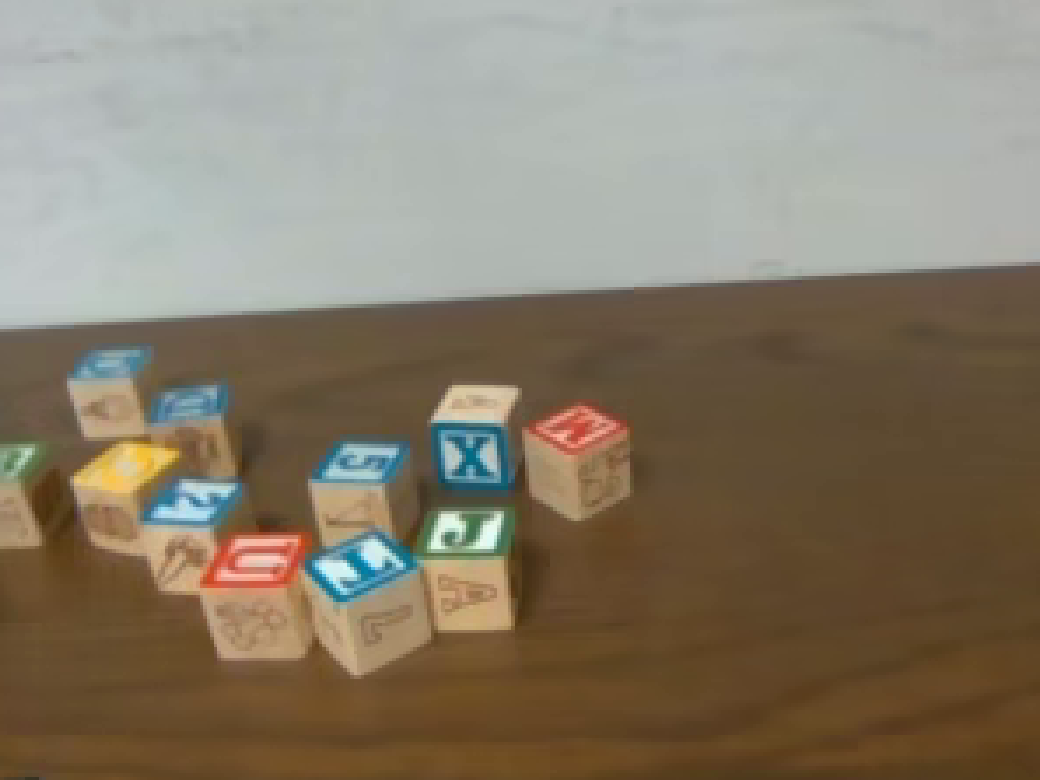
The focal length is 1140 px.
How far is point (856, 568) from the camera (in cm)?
39.7
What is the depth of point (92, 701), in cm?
36.4
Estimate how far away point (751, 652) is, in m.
0.363
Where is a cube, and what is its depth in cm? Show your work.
Pixel: (257, 606)
Edges: (251, 537), (261, 659)
Size in the image = sqrt((261 - 251)**2 + (659 - 537)**2) = 122 px
Real size ~ 4.0 cm
Depth = focal length * real size / size in the image = 1140 * 4.0 / 122 = 37.4 cm
